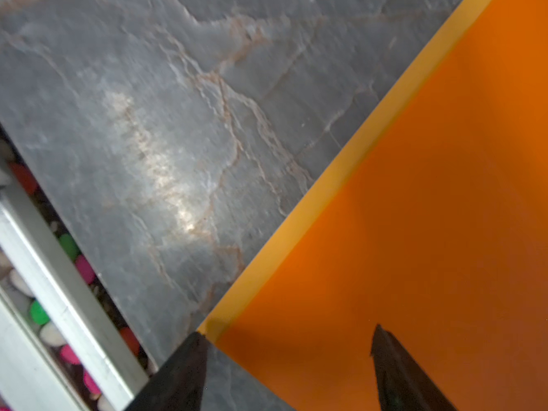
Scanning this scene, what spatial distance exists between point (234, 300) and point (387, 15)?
0.107m

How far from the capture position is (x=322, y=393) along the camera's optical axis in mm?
108

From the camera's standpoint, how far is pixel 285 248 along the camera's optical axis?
0.100 meters

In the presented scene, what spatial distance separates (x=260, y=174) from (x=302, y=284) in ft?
0.131

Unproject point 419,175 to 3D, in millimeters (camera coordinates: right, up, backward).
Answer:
(52, 10, -95)

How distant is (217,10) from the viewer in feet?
0.285

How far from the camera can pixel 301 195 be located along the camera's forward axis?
9.8 cm

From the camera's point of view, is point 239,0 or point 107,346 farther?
point 107,346

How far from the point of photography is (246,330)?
0.104 m

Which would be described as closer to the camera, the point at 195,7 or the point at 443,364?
the point at 195,7

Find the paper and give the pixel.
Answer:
(490,208)

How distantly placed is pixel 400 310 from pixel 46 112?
0.136m

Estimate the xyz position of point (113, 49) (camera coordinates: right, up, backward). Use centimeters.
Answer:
(-5.0, 4.6, -8.8)

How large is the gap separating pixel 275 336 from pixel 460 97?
10.3 centimetres

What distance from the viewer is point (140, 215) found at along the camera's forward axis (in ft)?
0.320

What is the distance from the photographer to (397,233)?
3.87 inches

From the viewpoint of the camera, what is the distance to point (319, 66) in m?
0.091
